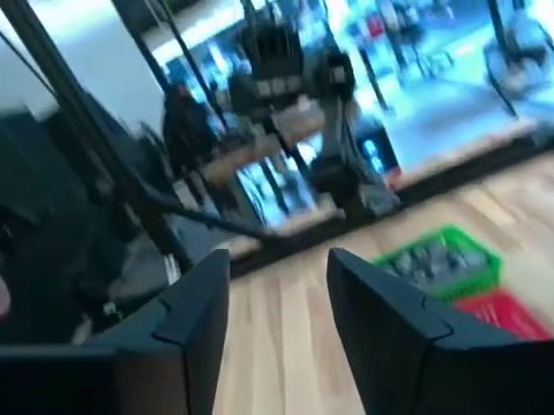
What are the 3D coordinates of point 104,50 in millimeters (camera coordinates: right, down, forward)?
(-1785, -1632, 3746)

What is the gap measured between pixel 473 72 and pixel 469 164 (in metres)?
3.280

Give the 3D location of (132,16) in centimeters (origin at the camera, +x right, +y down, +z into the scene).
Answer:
(-147.6, -194.7, 370.5)

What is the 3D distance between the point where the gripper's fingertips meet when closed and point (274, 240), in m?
0.663

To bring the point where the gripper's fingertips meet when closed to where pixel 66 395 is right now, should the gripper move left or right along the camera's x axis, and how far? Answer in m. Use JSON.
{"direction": "left", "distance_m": 0.022}

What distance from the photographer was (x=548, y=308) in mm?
428

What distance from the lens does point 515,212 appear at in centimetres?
58.9

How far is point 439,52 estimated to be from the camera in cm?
388.4

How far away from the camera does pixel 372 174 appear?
0.744 metres

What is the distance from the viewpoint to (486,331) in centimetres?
6.4

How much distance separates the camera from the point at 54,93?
649 millimetres

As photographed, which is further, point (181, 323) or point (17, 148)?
point (17, 148)

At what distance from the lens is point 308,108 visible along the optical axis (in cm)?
48.9

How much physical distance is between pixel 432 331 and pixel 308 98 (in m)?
0.448

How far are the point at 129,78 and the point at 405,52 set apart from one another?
2849 millimetres

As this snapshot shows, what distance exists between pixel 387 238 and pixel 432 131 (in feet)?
7.754

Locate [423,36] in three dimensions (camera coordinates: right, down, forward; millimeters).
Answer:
(1448, -1710, 3837)

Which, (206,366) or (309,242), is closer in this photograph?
(206,366)

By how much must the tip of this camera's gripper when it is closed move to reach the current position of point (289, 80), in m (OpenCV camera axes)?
(0.012, -0.180, 0.368)

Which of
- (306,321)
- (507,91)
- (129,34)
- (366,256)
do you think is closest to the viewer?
(306,321)

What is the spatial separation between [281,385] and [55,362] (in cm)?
51.0

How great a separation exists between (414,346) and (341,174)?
0.611 m

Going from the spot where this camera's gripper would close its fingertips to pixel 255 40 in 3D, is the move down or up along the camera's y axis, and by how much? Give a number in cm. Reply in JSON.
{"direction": "up", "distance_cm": 22.7}

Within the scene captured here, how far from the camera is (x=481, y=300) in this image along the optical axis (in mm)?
407

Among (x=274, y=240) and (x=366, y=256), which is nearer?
(x=366, y=256)

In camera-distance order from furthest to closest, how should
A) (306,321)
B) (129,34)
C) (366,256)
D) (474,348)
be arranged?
(129,34) → (366,256) → (306,321) → (474,348)

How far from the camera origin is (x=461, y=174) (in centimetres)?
71.9
